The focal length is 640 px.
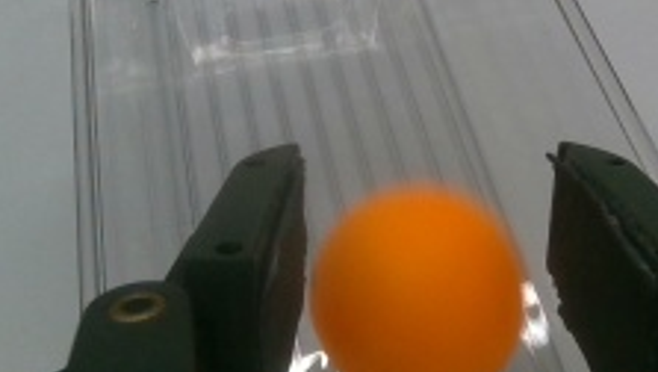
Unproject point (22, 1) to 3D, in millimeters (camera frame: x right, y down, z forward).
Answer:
(-108, -65, 229)

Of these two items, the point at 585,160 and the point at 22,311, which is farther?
the point at 22,311

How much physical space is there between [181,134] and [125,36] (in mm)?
44

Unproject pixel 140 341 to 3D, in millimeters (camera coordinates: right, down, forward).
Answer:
(-19, 15, 66)

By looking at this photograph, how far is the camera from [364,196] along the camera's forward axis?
191 millimetres

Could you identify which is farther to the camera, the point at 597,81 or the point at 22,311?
the point at 597,81

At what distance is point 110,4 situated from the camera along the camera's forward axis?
223 mm

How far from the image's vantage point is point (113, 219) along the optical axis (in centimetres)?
18.9

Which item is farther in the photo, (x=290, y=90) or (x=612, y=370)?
(x=290, y=90)

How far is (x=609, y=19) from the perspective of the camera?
8.63 inches

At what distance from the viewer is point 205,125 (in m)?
0.202

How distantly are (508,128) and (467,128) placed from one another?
1.3 centimetres

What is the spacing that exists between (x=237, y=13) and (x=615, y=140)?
133 mm

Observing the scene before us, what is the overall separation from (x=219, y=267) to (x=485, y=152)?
0.139m

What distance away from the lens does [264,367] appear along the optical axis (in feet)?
0.258

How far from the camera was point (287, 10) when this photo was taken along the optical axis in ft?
0.727

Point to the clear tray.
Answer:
[228, 25]

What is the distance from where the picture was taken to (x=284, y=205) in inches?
3.39
